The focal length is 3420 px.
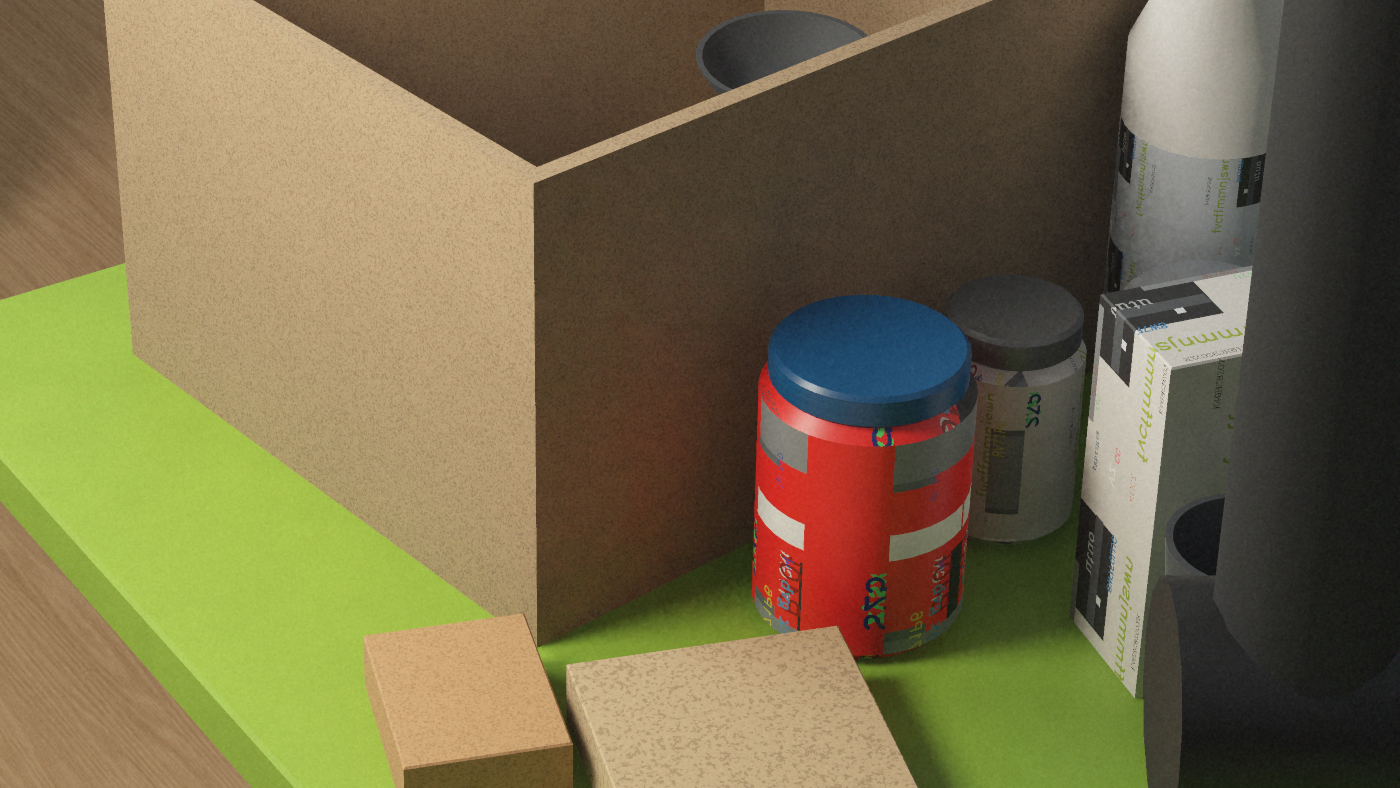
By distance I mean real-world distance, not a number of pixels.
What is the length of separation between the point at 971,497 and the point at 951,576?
0.070 meters

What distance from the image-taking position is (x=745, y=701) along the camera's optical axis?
134.4 cm

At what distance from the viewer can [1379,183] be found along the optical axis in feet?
3.383

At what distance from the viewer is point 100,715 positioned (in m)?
2.904

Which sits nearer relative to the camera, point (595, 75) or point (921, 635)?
point (921, 635)

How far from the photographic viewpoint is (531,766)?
1325 millimetres

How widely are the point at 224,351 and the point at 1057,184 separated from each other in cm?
38.1

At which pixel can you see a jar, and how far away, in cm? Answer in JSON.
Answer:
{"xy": [1022, 403], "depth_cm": 144.2}

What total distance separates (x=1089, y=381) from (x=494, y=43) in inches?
13.13

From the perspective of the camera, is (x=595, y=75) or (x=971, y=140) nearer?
(x=971, y=140)

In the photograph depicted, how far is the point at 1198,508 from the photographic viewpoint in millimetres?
1329

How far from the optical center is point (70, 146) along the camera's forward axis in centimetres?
375.0

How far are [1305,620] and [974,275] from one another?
0.425 metres

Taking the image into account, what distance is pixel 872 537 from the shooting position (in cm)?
137.7

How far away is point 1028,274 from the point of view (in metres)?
1.542

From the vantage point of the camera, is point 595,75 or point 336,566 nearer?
point 336,566

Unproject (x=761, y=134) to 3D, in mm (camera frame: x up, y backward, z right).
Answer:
(105, -1378, 25)

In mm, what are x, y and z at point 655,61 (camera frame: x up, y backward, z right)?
(170, -1750, -23)
